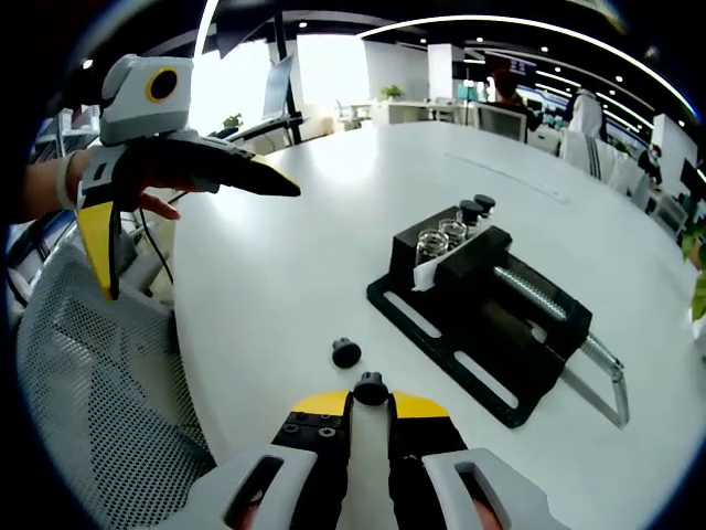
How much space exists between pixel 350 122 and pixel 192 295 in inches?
185.35

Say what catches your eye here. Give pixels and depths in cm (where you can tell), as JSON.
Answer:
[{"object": "mesh chair", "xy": [98, 364]}, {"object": "dark green vise", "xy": [484, 298], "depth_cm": 14.3}]

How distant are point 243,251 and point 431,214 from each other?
0.229m

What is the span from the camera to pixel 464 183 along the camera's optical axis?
33.9 centimetres

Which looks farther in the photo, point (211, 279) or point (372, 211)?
point (372, 211)

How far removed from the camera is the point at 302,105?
3584mm

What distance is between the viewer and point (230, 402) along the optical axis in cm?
12.7

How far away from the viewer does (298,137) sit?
0.807 meters

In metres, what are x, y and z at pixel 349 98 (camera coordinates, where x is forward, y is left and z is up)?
(3.955, 0.335, 3.974)

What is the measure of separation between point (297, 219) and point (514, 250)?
0.857 ft

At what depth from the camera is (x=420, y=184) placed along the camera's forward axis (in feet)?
1.098

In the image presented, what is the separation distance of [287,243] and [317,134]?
5103 millimetres

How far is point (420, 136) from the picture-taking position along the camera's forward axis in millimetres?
619

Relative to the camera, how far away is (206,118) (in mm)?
2502

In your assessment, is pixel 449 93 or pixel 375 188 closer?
pixel 375 188

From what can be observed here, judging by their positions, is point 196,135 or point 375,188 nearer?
point 196,135

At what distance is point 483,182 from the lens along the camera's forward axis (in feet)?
1.130

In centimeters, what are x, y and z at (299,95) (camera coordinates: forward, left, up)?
(340.1, 127.7, 365.7)
